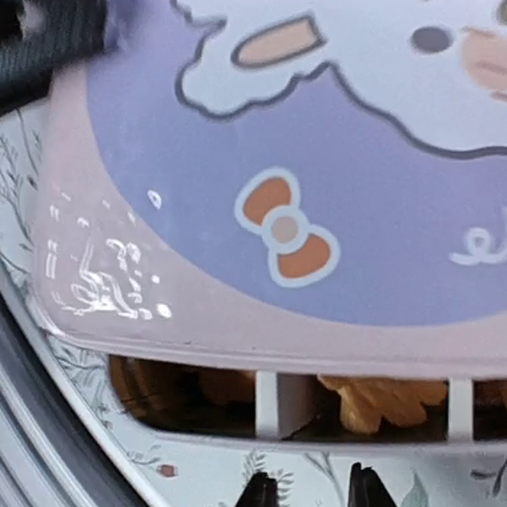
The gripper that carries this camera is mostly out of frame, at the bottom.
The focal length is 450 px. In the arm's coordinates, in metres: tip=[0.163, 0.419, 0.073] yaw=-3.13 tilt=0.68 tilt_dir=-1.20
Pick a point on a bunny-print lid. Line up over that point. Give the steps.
Bunny-print lid: at (411, 139)
Where the gripper would land: (312, 488)
Offset right in the picture ≈ 0.027 m
Offset up in the picture ≈ 0.074 m
Picture right, in the arm's axes = (cos(yaw), sin(yaw)) = (cos(-3.13), sin(-3.13)) = (-1.000, -0.012)
Picture up, in the arm's axes = (-sin(yaw), cos(yaw)) = (0.012, -1.000)
Move = offset right × picture right + offset up × picture up = 0.027 × (-1.000, -0.012) + 0.074 × (0.012, -1.000) = (-0.026, -0.074) m
Goal = tip + move = (0.163, 0.419) + (-0.026, -0.074) = (0.137, 0.345) m
Length of the move = √((-0.026)² + (-0.074)²) = 0.078 m
Already lined up (within 0.02 m)? 0.078 ≥ 0.02, so no
